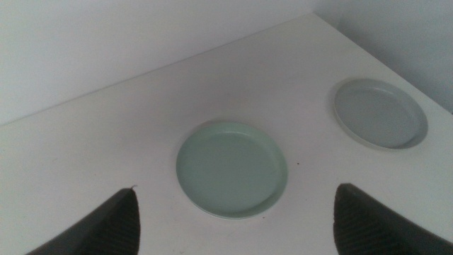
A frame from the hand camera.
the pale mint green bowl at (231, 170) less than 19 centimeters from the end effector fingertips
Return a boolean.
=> false
